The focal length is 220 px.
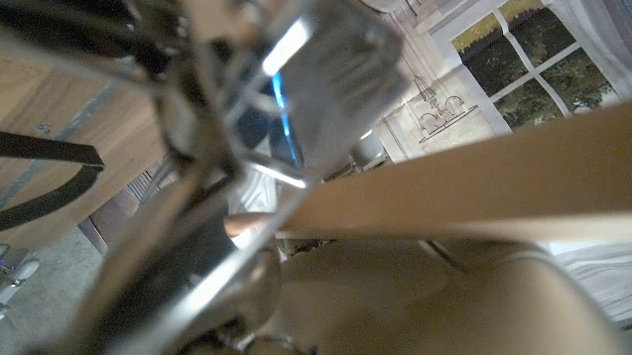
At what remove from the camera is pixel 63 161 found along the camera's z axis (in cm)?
29.3

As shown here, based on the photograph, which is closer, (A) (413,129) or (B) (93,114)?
(B) (93,114)

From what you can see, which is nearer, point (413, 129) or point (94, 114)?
point (94, 114)

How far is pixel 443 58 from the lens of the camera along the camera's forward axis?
0.424 m

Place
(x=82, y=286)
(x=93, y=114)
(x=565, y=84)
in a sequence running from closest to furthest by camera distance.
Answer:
(x=93, y=114)
(x=565, y=84)
(x=82, y=286)

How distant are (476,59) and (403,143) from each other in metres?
0.185

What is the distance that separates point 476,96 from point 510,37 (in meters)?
0.111

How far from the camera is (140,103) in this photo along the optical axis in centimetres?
34.0

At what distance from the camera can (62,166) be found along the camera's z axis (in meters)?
0.361

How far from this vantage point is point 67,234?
0.730 m

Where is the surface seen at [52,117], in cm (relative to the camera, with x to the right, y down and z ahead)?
(-32.4, -6.7, 26.6)

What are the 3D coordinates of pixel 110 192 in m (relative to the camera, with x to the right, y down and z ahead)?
(-0.566, 0.039, 0.596)

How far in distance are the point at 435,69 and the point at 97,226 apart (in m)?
1.002

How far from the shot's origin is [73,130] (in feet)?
1.004

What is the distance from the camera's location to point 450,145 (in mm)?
419

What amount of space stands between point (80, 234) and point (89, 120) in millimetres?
733

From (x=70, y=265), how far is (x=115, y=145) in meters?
0.617

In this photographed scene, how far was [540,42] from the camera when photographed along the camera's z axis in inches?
15.94

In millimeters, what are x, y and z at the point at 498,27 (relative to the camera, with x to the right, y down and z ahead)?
(329, -249, 412)

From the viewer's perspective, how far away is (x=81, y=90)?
25.7 cm

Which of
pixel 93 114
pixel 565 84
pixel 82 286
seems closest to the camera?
pixel 93 114

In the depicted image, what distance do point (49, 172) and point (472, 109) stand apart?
0.735 metres

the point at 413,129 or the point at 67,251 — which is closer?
the point at 413,129
